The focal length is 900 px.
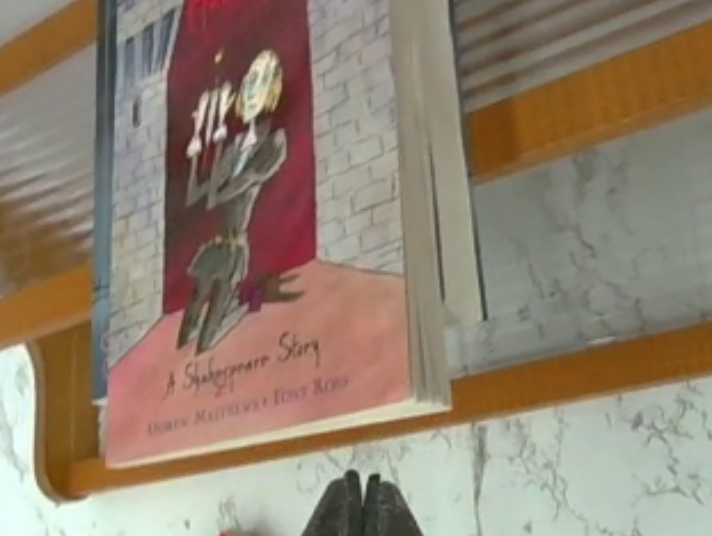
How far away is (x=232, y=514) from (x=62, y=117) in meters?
0.23

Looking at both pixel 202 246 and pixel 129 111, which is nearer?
pixel 202 246

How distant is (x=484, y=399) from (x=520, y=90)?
158 mm

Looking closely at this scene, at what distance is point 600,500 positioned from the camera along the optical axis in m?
0.37

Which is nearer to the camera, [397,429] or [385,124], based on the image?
[385,124]

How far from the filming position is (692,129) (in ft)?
1.30

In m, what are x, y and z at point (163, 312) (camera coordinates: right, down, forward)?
(-0.061, 0.015, 0.285)

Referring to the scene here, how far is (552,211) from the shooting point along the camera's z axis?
42.4cm

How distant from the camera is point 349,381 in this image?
0.22 metres

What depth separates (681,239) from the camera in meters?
0.39

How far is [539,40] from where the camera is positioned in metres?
0.30

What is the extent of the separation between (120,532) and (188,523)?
5.7 centimetres

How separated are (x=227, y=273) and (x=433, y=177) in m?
0.07

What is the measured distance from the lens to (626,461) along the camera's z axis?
0.37 metres

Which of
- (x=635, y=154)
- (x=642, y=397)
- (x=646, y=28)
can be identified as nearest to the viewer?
(x=646, y=28)

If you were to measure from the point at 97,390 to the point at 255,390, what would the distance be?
82mm

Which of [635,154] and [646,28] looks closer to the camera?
[646,28]

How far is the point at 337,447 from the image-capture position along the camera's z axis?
0.46m

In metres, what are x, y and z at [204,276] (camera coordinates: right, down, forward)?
(-0.046, 0.003, 0.276)

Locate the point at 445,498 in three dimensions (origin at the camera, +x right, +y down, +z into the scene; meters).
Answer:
(0.042, 0.109, 0.415)

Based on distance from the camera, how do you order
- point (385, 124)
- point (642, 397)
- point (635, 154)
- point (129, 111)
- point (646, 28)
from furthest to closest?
point (635, 154), point (642, 397), point (129, 111), point (646, 28), point (385, 124)

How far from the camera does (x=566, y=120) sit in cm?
25.4

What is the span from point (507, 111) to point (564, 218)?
0.17 meters
